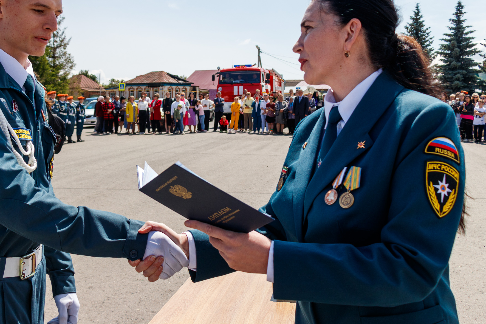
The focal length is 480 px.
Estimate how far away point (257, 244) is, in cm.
96.8
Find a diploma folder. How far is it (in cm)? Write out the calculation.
Location: (199, 199)
Opposite edges: (137, 172), (266, 224)
Size in the image = sqrt((266 - 137)^2 + (224 - 172)^2) = 139 px
Actual size ≈ 27.5 cm
Distance = focal length * actual size / size in the image = 480 * 27.5 / 139 = 95.0 cm
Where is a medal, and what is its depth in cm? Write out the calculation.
Location: (350, 186)
Opposite edges: (343, 207), (357, 166)
Size in the image = sqrt((357 - 343)^2 + (207 - 166)^2) = 43 px
Actual size ≈ 8.9 cm
Distance = focal length * actual size / size in the image = 480 * 8.9 / 43 = 99.3 cm
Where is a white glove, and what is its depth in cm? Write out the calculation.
Location: (167, 253)
Opposite edges: (149, 233), (179, 270)
Size in the image = sqrt((179 - 149)^2 + (270 - 233)^2) = 48 px
Actual size ≈ 12.4 cm
Distance = focal length * actual size / size in the image = 480 * 12.4 / 48 = 124.0 cm
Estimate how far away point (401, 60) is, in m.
1.13
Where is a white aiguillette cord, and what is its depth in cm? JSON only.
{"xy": [5, 124], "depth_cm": 110.9}
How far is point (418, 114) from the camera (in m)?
0.94
